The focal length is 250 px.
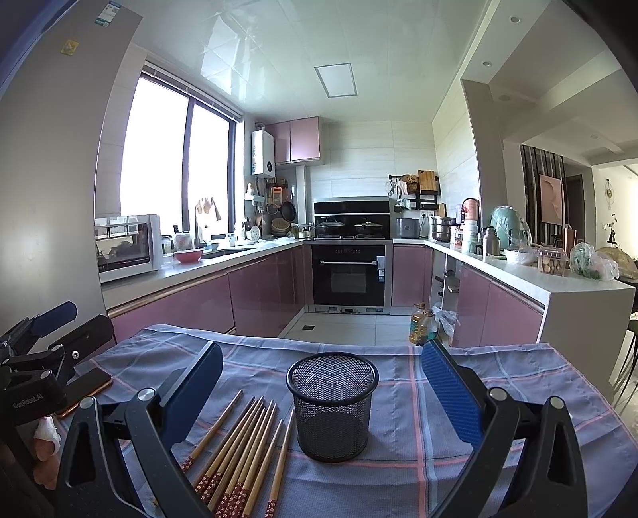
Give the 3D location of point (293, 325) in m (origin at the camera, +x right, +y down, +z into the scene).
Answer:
(-0.256, 0.469, 2.288)

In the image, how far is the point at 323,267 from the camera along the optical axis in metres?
2.489

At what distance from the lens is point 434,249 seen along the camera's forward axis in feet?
6.444

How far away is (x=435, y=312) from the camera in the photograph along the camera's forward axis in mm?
1696

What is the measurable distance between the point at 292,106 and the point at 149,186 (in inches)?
67.35

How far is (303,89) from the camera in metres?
1.783

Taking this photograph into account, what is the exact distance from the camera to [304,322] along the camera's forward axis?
2362mm

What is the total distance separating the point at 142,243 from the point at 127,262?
4.09 inches

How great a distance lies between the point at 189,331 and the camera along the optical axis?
1.614ft

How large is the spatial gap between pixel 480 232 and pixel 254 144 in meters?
2.332

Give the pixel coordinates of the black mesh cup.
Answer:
(332,403)

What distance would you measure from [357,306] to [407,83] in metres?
2.269

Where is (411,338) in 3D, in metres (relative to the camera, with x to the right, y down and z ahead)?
(0.737, 0.503, 1.844)

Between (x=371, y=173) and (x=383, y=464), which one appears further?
(x=371, y=173)

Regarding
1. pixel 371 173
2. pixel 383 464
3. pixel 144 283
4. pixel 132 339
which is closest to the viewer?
pixel 383 464

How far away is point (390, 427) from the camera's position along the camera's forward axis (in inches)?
9.54

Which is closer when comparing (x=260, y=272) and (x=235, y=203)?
(x=260, y=272)

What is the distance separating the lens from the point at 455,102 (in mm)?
1486
